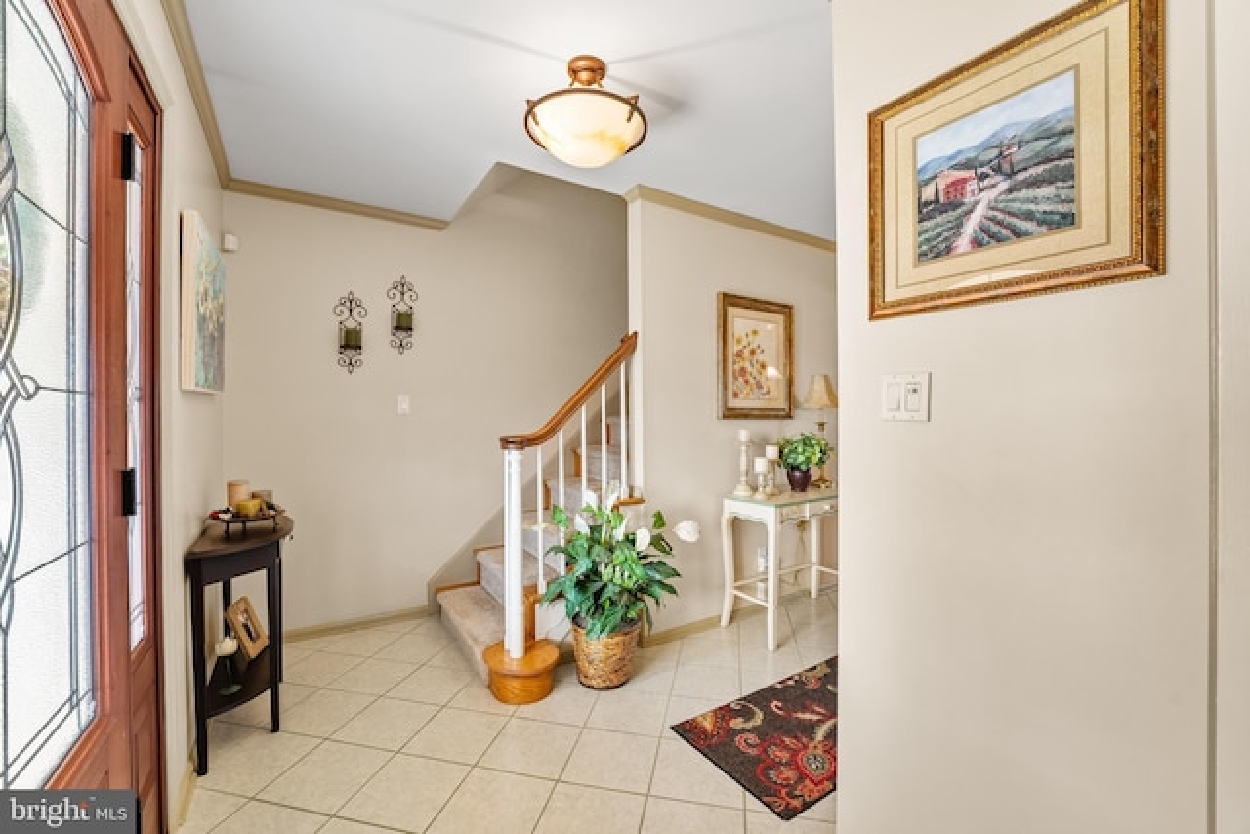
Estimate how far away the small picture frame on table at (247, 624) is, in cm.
207.0
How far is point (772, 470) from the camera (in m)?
2.81
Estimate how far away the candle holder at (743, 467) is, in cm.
282.0
